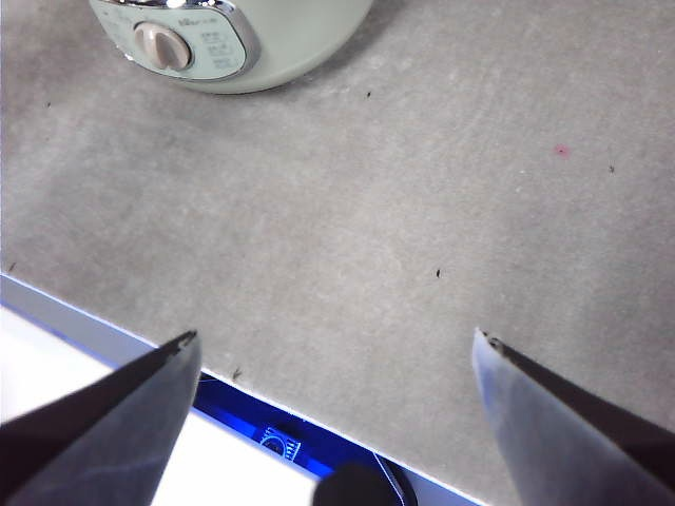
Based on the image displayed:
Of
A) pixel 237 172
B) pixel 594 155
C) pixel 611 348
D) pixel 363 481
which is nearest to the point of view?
pixel 363 481

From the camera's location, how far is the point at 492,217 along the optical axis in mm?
350

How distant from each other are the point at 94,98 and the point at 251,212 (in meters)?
0.196

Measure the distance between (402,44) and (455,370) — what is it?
273mm

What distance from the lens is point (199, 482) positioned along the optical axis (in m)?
0.324

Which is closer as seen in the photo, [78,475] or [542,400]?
[78,475]

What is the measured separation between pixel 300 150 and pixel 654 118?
0.270m

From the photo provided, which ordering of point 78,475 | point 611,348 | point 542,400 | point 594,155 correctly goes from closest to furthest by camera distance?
point 78,475 < point 542,400 < point 611,348 < point 594,155

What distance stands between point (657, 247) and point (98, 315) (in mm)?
409

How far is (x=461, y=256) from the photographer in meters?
0.344

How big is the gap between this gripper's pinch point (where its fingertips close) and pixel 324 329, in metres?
0.211

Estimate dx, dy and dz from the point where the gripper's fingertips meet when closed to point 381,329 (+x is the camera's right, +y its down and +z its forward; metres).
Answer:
(0.025, 0.029, 0.202)

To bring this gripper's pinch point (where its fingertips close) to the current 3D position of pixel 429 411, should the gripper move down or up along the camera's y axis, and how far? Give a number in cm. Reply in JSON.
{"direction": "down", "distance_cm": 8.0}

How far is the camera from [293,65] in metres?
0.372

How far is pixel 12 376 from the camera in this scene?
0.361 m

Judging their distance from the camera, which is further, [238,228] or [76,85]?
[76,85]

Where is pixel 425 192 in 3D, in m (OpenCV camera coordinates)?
(0.061, -0.045, 0.364)

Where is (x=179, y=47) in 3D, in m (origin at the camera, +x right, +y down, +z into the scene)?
(-0.114, -0.140, 0.328)

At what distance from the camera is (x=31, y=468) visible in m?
0.066

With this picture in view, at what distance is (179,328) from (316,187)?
0.150 metres

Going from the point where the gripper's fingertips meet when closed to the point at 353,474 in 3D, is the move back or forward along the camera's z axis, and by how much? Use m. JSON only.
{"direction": "forward", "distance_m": 0.122}

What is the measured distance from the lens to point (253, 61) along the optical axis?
0.349 m

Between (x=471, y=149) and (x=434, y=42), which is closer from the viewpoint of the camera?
(x=471, y=149)

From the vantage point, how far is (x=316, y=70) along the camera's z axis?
0.413 meters

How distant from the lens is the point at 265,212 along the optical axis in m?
0.377

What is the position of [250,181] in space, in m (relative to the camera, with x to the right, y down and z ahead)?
(-0.078, -0.057, 0.388)

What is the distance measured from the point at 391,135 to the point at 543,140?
0.115 meters
